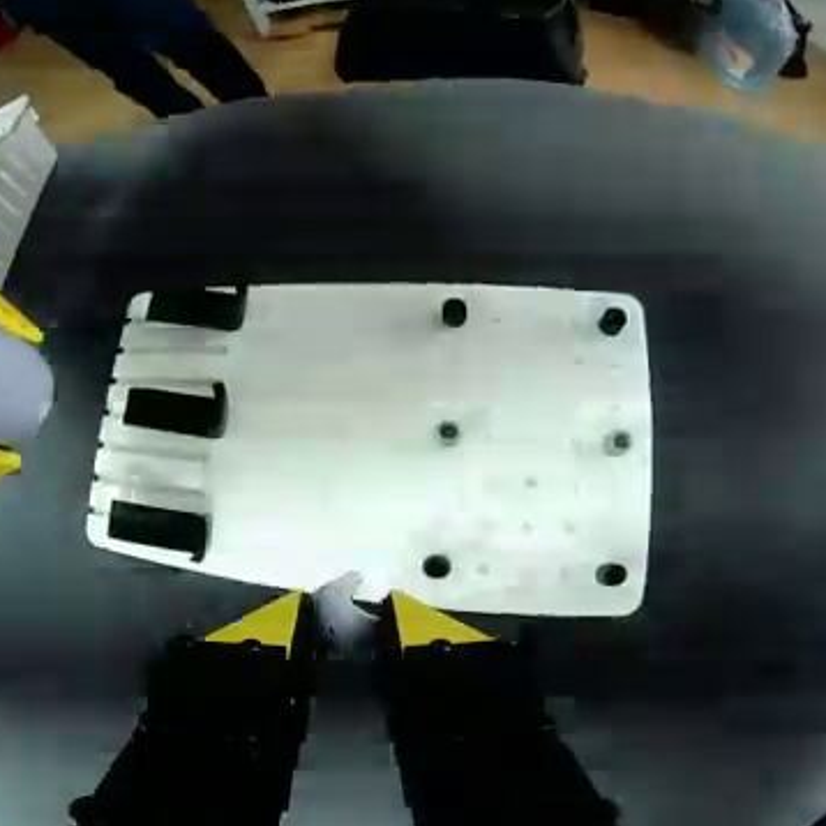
Determine whether the board @ <344, 439> is narrower than 35 centimetres. True or false?
Answer:
True
Find the distance between the board @ <344, 439> and the camera. Don't use digits.
Answer:
Twenty-three centimetres
